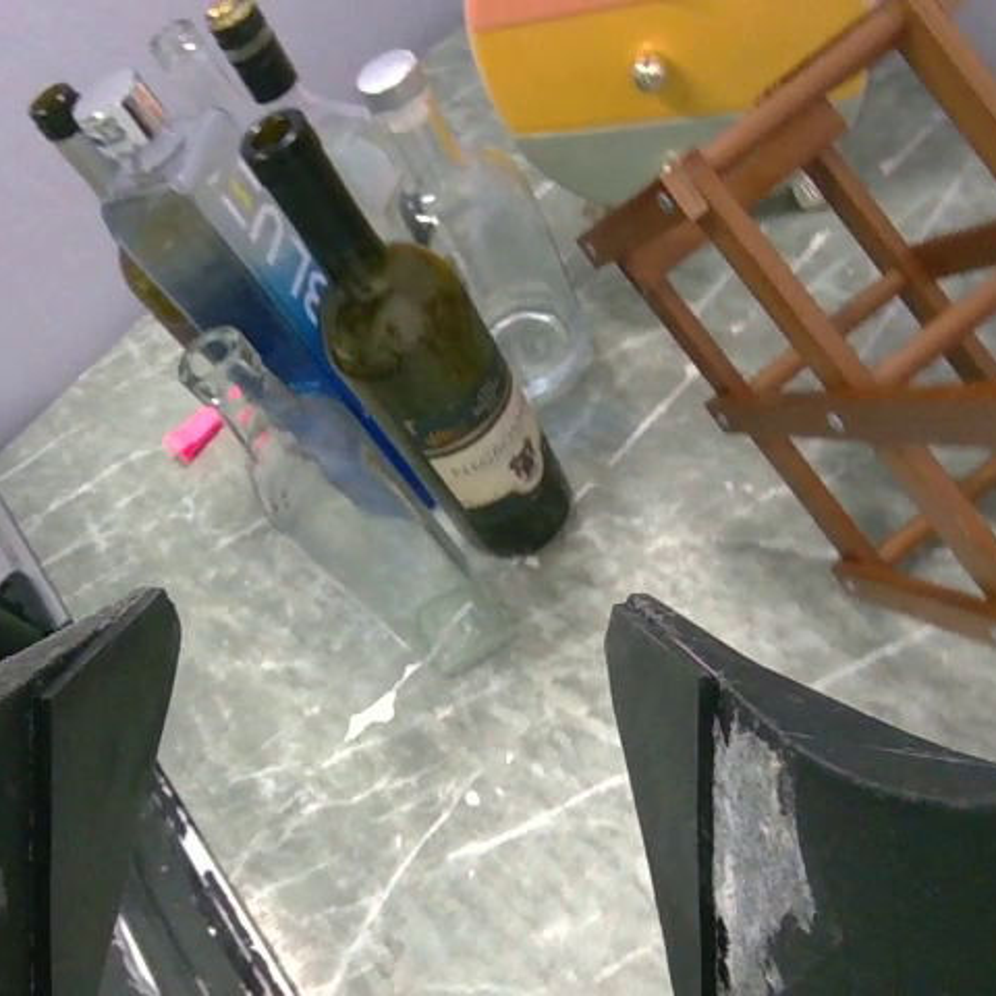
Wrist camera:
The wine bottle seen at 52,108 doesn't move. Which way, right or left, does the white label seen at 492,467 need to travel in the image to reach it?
left
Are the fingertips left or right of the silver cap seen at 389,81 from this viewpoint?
right
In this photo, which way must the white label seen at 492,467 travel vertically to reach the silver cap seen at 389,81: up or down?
up
